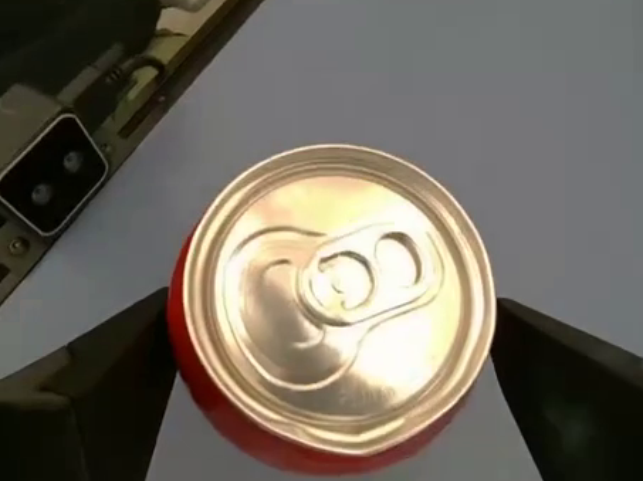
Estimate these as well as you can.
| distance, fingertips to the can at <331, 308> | 3 centimetres |
